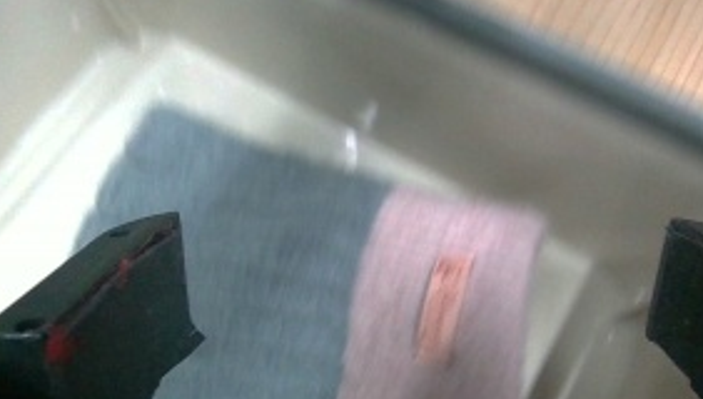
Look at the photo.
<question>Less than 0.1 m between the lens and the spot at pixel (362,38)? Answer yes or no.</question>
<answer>no</answer>
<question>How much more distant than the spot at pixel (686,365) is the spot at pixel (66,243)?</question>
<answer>0.131 m</answer>
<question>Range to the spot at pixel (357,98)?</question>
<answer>0.199 m</answer>
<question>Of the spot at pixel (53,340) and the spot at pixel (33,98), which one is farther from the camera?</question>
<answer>the spot at pixel (33,98)</answer>
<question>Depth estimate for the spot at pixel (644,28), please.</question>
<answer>0.227 m</answer>
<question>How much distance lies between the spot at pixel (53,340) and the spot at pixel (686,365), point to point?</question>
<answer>0.091 m</answer>
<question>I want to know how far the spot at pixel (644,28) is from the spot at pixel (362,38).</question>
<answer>0.137 m</answer>
